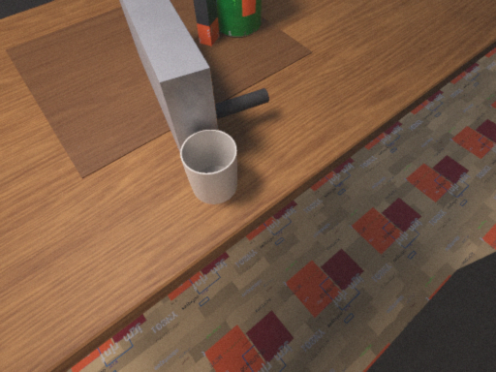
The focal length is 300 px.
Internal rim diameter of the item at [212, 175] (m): 0.046
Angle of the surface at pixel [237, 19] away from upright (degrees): 0
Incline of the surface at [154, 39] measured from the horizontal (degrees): 0
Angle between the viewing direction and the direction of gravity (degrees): 31
